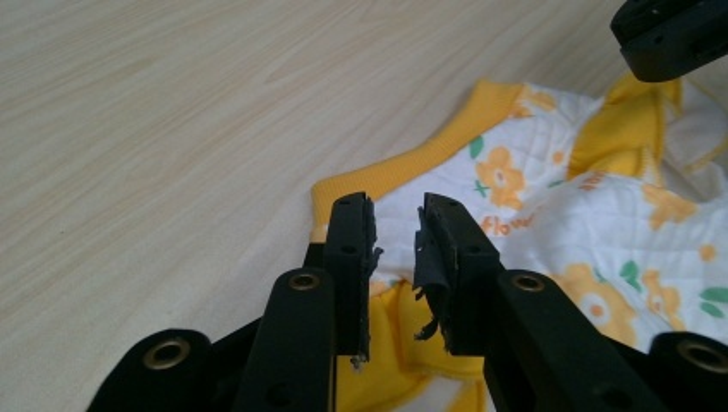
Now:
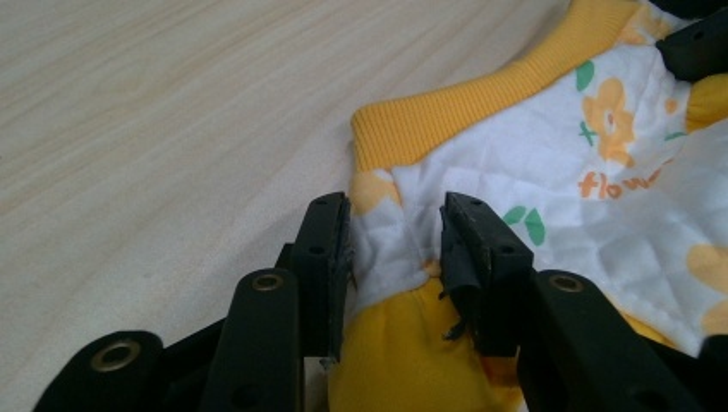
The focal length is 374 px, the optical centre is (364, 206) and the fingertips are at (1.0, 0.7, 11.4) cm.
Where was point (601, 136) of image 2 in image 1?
[493, 189]
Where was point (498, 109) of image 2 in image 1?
[413, 176]
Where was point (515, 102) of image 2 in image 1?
[426, 170]
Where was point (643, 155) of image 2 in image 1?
[530, 200]
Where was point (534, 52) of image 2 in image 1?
[443, 131]
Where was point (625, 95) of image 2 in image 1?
[511, 157]
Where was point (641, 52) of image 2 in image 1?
[523, 122]
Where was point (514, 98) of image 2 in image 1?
[425, 167]
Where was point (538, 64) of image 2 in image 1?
[445, 140]
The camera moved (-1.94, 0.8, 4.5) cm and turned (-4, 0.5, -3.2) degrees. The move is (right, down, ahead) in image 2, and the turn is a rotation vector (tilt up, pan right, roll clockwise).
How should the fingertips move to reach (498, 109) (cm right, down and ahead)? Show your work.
Same point in image 1: (413, 176)
Lens distortion: small
Without the rotation = (413, 176) rotated by (4, -0.5, 3.2) degrees = (412, 152)
Disparity in x = 412 - 498 = -86 px
Pixels from centre = 412 - 364 = 48 px
Depth = (focal length × move right - pixels from centre × move ahead) / disparity = (374 × (-1.94) - 48 × 4.5) / (-86) = (-725.56 - 216) / (-86) = -941.56 / (-86) = 10.9 cm
Right of the camera = (x - centre x) × depth / focal length = (498 - 364) × 10.9 / 374 = 3.9 cm
Down from the camera = (y - centre y) × depth / focal length = (109 - 206) × 10.9 / 374 = -2.8 cm
From the fingertips = (right, down, depth) - fingertips = (3.9, -2.8, 10.9) - (1.0, 0.7, 11.4) = (2.9, -3.5, -0.5) cm
Between the fingers? no
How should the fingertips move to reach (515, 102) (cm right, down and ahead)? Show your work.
Same point in image 1: (426, 170)
Lens distortion: small
Without the rotation = (426, 170) rotated by (4, -0.5, 3.2) degrees = (426, 147)
Disparity in x = 426 - 515 = -89 px
Pixels from centre = 426 - 364 = 62 px
Depth = (focal length × move right - pixels from centre × move ahead) / disparity = (374 × (-1.94) - 62 × 4.5) / (-89) = (-725.56 - 279) / (-89) = -1004.56 / (-89) = 11.3 cm
Right of the camera = (x - centre x) × depth / focal length = (515 - 364) × 11.3 / 374 = 4.6 cm
Down from the camera = (y - centre y) × depth / focal length = (102 - 206) × 11.3 / 374 = -3.1 cm
From the fingertips = (right, down, depth) - fingertips = (4.6, -3.1, 11.3) - (1.0, 0.7, 11.4) = (3.6, -3.8, -0.1) cm
Between the fingers? no
